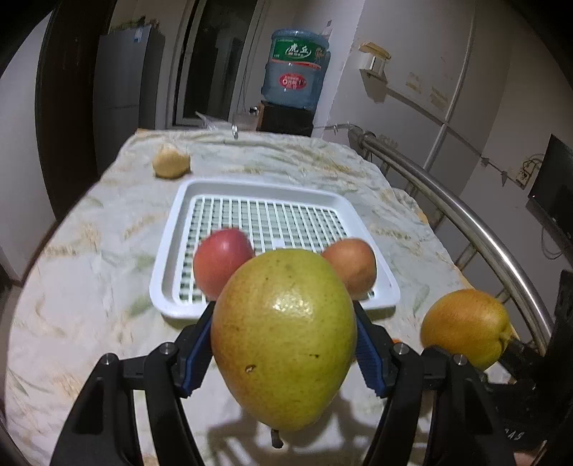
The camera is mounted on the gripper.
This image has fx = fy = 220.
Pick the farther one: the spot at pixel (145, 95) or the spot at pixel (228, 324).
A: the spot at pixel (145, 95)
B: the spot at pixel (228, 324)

A

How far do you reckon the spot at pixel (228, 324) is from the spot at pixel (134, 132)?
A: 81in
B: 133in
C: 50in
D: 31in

A

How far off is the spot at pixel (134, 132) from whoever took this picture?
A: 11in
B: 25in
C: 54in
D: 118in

C

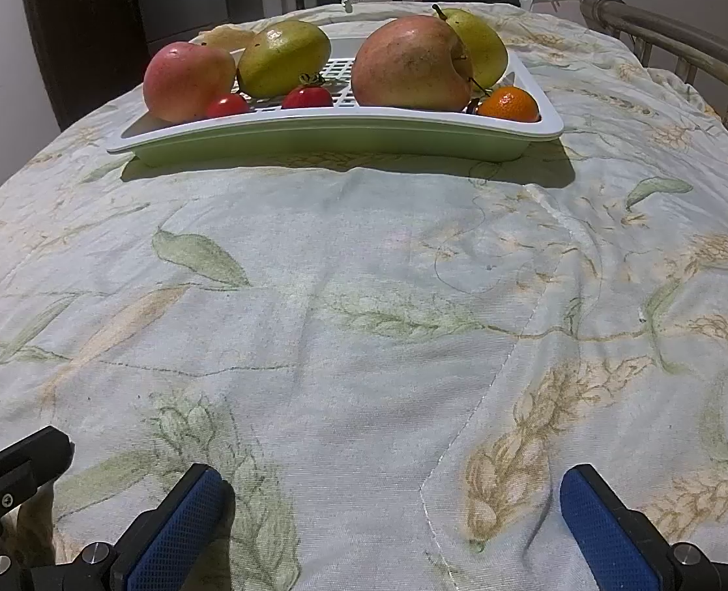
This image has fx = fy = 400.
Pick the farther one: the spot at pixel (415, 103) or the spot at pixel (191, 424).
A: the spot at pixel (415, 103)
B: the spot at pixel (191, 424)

A

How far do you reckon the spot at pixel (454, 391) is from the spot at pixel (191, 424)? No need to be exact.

3in.

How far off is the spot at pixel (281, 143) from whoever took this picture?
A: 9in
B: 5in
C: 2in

A

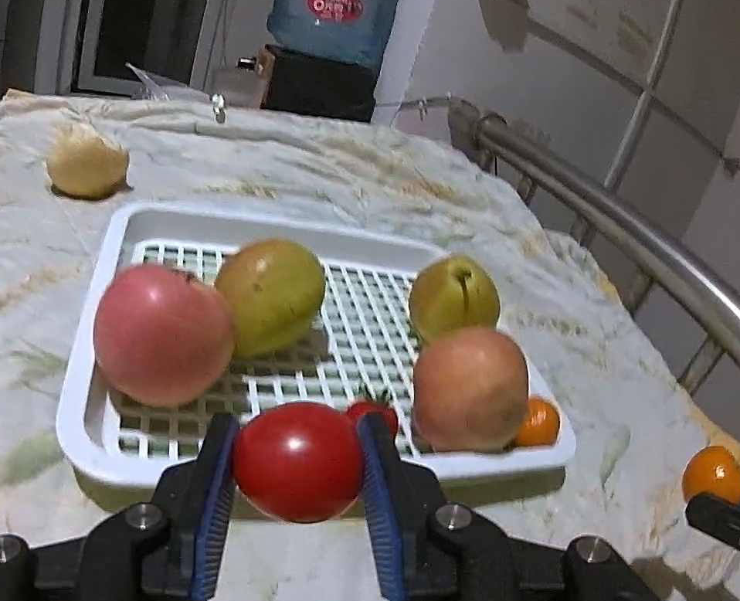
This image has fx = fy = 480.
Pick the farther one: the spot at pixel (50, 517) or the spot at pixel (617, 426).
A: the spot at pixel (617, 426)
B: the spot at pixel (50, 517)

A

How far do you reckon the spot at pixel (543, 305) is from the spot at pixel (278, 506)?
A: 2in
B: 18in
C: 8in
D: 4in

B

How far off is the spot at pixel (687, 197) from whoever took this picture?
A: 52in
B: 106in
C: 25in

A

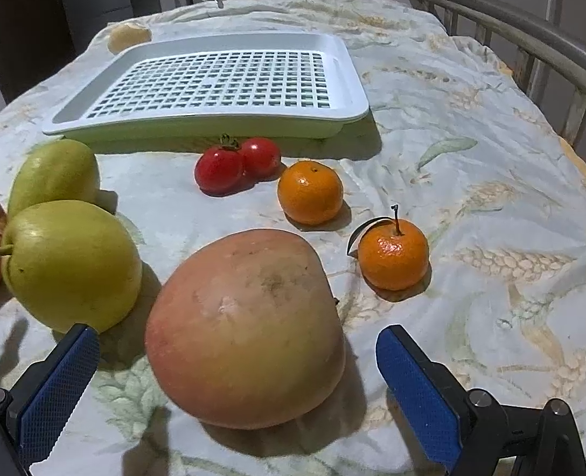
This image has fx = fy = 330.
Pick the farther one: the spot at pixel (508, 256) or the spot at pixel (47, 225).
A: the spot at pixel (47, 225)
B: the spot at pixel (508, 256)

B

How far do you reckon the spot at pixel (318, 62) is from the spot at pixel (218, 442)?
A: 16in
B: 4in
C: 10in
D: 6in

A

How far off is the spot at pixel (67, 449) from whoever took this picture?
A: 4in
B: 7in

A

